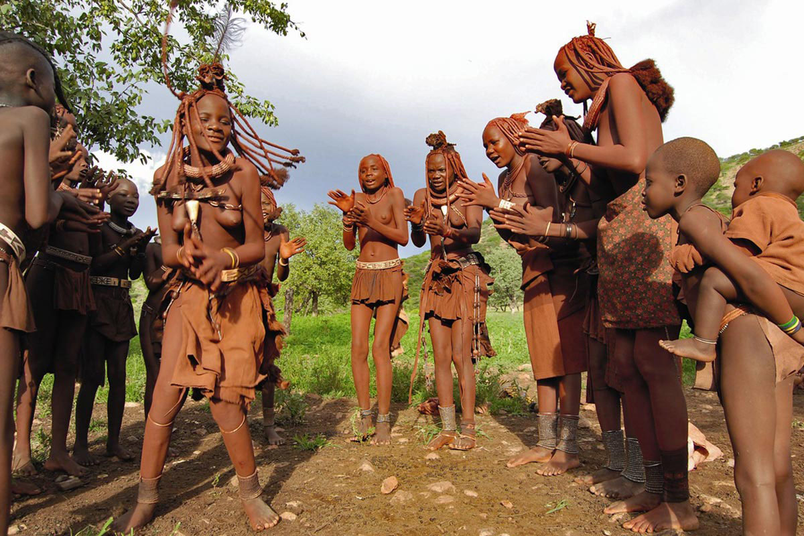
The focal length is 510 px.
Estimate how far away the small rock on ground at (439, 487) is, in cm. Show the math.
Edge pixels: (429, 490), (452, 484)
Real size ~ 15.1 cm
Size in the image = sqrt((452 - 429)**2 + (490 - 484)**2) = 24 px
Distance from the camera = focal length * real size / size in the image = 510 * 15.1 / 24 = 320.9 cm
